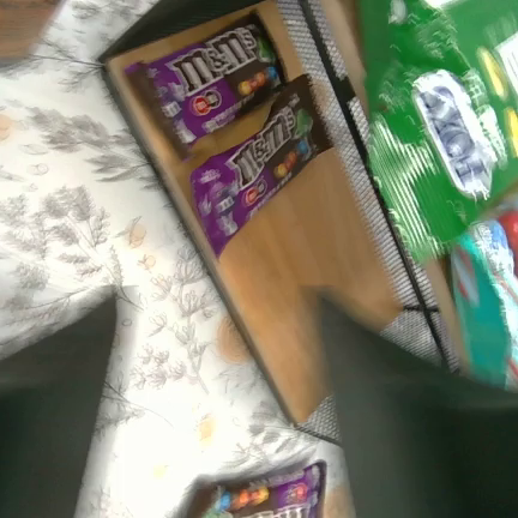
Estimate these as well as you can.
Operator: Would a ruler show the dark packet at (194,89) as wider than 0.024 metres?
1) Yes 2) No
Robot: 1
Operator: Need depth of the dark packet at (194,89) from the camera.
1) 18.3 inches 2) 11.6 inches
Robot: 2
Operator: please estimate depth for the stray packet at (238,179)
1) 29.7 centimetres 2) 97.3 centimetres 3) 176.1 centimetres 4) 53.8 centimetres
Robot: 1
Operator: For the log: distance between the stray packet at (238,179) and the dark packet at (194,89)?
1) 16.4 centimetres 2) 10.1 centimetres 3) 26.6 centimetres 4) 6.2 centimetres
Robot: 4
